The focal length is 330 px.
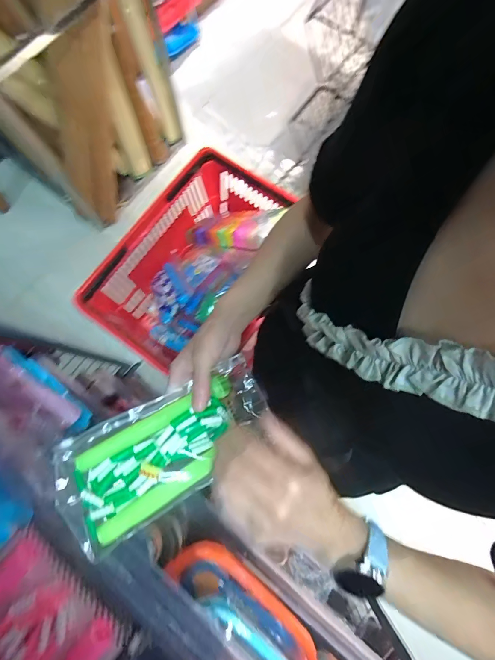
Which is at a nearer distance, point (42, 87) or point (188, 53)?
point (42, 87)

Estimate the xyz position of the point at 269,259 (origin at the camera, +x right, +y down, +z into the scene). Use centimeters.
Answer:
(2.7, -8.8, 41.7)

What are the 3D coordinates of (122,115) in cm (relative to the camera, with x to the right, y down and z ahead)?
(-46.4, -79.7, 123.8)

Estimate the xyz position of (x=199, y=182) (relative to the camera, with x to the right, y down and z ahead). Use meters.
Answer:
(-0.113, -0.347, 0.784)

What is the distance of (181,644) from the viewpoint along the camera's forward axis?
0.32 metres

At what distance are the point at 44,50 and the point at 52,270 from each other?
854 millimetres

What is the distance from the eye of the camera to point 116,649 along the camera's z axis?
1.032 ft

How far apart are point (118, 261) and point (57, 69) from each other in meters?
0.73

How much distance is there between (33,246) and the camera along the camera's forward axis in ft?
4.61

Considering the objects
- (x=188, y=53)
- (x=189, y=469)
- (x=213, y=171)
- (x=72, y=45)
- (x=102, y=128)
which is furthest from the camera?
(x=188, y=53)

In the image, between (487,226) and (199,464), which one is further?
(199,464)

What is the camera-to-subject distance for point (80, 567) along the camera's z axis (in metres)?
0.34

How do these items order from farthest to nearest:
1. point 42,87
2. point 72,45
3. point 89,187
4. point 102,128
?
point 89,187
point 102,128
point 42,87
point 72,45

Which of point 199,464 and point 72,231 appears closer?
point 199,464

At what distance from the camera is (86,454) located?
1.185 ft

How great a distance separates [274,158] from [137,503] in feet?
4.84

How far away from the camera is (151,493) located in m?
0.35

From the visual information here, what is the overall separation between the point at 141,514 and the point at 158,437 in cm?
7.7

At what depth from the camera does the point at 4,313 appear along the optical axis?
60.49 inches

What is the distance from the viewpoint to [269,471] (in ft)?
0.91

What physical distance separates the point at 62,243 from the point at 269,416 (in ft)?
4.81

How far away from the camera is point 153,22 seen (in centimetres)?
136.0

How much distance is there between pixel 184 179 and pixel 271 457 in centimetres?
65.9
